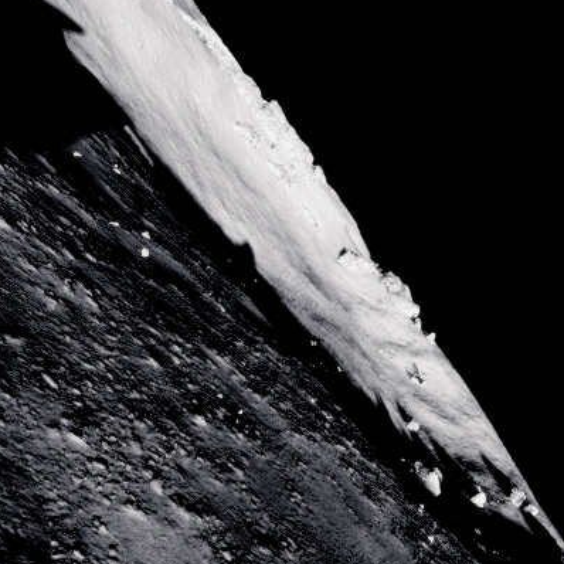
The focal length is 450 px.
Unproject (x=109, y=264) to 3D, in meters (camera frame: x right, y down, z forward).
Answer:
(-1.01, -0.09, 2.62)

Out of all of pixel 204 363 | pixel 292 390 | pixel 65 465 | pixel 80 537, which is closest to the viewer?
pixel 80 537

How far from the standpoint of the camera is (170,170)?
81149 millimetres

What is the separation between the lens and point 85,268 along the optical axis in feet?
7.55

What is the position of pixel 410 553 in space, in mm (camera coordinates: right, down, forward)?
(821, 1753, 2774)

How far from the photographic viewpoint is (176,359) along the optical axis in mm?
2293

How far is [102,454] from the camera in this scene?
1299 millimetres

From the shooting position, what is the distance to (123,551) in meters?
1.07

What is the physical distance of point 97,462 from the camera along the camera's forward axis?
4.11ft

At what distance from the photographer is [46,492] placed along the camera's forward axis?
1.03 meters

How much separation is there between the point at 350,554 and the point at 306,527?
33 centimetres

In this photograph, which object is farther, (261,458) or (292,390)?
(292,390)

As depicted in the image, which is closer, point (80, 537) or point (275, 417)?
point (80, 537)

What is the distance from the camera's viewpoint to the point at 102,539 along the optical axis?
1.05 meters

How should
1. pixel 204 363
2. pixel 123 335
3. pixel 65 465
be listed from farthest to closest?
1. pixel 204 363
2. pixel 123 335
3. pixel 65 465

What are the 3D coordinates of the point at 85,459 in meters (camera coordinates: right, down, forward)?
(-0.58, 0.52, 1.22)

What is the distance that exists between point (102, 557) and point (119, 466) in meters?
0.33

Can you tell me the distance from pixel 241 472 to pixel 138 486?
0.67 m

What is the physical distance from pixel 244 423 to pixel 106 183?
2772 millimetres

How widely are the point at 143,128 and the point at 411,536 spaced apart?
86.2 meters

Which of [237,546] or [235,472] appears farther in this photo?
[235,472]

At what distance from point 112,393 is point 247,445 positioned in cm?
81

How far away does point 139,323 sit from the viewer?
228 centimetres
